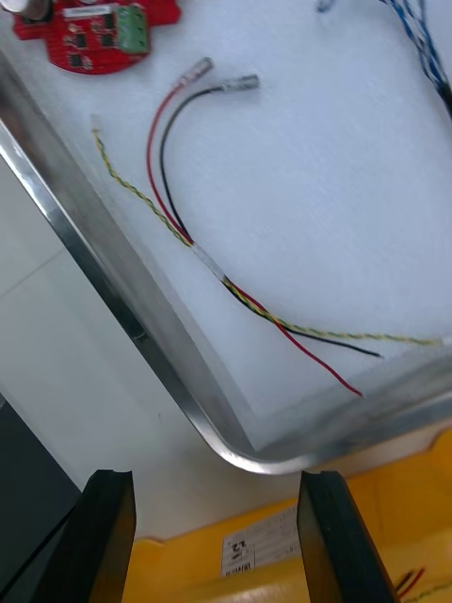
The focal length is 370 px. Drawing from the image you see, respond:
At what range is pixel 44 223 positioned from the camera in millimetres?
220

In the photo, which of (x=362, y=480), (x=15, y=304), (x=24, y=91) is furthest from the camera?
(x=15, y=304)

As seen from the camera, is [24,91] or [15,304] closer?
[24,91]

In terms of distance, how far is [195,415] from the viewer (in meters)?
0.202

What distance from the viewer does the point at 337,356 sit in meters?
0.203

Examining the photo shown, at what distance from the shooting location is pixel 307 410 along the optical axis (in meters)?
0.213

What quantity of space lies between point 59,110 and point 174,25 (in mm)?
72

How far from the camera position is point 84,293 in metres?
0.230

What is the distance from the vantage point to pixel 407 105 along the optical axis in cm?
16.3

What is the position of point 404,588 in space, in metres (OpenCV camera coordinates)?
(0.126, 0.194, 0.248)

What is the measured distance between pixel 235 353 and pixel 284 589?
0.395 ft

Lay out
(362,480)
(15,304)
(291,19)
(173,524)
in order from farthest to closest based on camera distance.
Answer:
(173,524), (15,304), (362,480), (291,19)

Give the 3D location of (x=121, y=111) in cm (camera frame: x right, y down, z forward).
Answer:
(-4.9, -9.6, 18.6)

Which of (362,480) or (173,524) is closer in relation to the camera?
(362,480)

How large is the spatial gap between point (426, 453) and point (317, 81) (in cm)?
20.9

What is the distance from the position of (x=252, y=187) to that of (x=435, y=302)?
0.109m

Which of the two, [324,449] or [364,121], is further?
[324,449]

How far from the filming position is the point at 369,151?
6.74 inches

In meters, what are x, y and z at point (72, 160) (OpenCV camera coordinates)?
(-0.078, -0.075, 0.198)

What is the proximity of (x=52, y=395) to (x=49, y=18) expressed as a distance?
22.2cm

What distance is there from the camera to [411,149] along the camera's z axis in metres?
0.168

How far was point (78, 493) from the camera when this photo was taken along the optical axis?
288 millimetres

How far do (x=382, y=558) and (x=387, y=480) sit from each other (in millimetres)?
50
